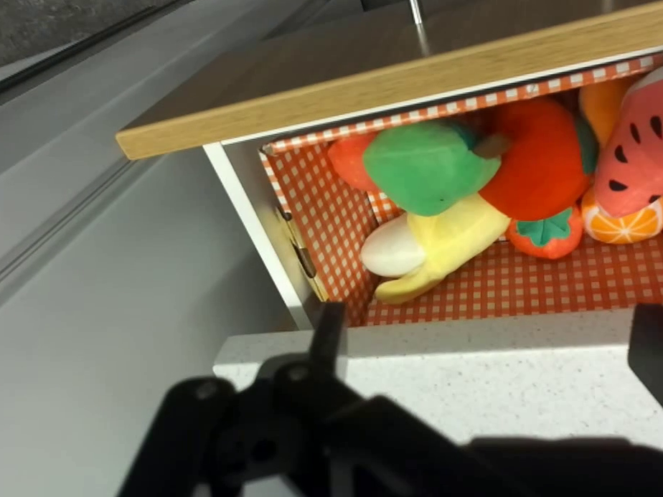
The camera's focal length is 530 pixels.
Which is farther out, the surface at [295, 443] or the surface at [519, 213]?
surface at [519, 213]
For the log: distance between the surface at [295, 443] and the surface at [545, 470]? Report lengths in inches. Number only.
2.1
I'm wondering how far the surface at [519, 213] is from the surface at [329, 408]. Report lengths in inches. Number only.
10.5
